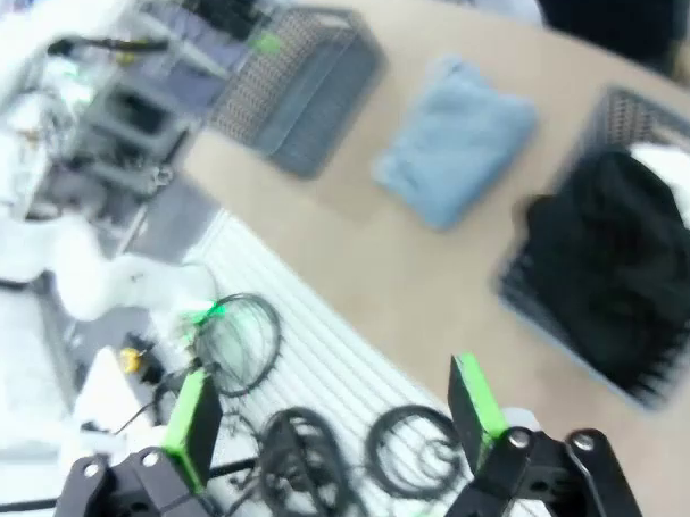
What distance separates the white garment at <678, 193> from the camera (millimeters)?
315 millimeters.
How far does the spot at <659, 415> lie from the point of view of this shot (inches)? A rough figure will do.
15 inches.
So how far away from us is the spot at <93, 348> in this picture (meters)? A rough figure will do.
2.40 meters.
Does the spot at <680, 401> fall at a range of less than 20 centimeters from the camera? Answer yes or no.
No.
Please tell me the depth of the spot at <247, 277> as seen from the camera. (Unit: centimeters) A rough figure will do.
93 centimeters.
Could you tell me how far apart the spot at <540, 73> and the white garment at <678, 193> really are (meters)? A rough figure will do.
0.33 meters.
